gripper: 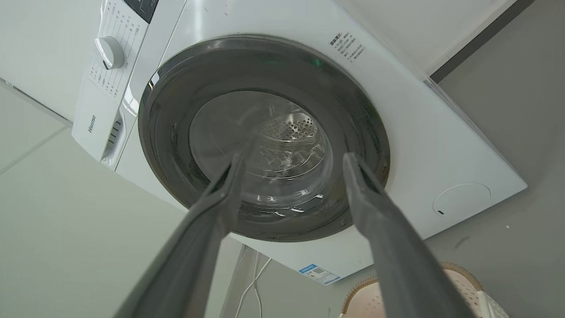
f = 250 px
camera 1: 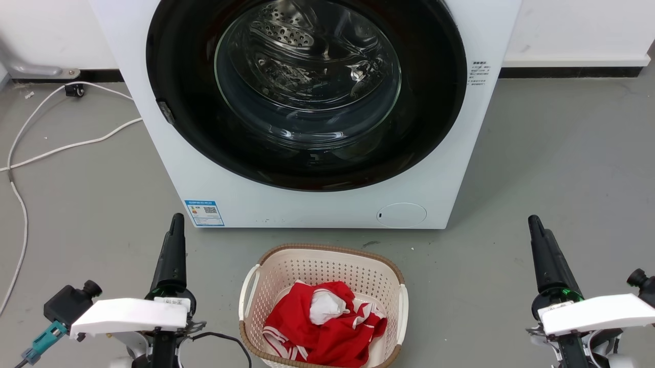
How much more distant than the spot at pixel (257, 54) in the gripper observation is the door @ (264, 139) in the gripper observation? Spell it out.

two hundred fifteen millimetres

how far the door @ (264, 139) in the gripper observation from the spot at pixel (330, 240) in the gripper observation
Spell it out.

three hundred twenty-one millimetres

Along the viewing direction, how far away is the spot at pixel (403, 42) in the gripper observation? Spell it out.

eight hundred sixty-one millimetres

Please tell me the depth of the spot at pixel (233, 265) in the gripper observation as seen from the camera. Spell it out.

one thousand four hundred thirty-three millimetres

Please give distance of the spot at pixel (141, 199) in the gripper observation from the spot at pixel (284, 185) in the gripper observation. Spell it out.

nine hundred fifty-six millimetres

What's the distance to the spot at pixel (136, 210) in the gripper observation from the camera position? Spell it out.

one thousand two hundred thirty-nine millimetres

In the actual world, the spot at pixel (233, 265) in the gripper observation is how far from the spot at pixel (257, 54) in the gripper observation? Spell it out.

one thousand three hundred thirty millimetres

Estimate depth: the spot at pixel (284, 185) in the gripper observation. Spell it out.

six hundred thirty-seven millimetres

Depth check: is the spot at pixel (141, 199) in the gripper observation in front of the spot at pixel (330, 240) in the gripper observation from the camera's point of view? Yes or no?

no

